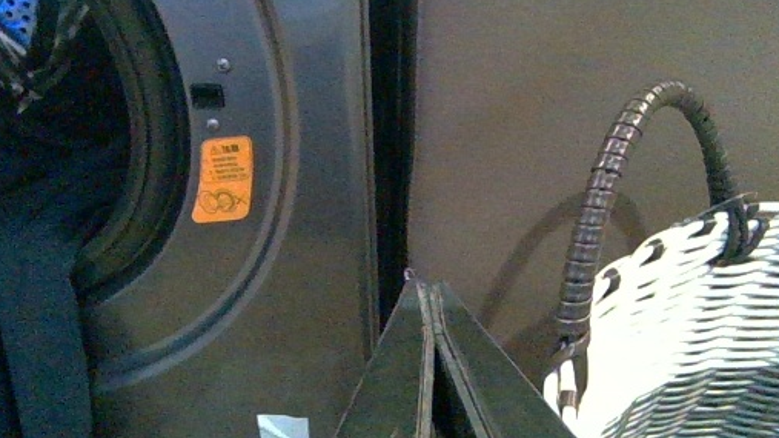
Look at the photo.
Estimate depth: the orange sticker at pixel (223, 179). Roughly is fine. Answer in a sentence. The estimated depth of the orange sticker at pixel (223, 179) from the camera is 373mm.
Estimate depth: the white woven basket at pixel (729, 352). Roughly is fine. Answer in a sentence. The estimated depth of the white woven basket at pixel (729, 352) from the camera is 360mm.
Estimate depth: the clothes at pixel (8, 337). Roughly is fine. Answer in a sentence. The estimated depth of the clothes at pixel (8, 337) from the camera is 432mm.
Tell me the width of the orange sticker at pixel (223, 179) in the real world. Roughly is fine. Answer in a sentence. To grasp the orange sticker at pixel (223, 179), the gripper must open about 34mm.
